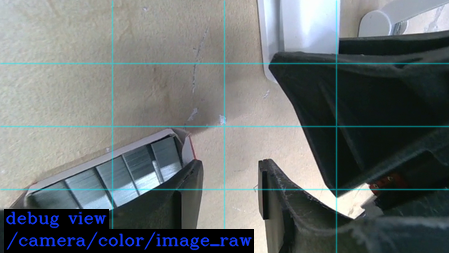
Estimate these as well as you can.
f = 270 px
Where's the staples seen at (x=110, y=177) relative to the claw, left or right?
left

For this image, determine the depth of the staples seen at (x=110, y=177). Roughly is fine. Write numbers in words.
fourteen centimetres

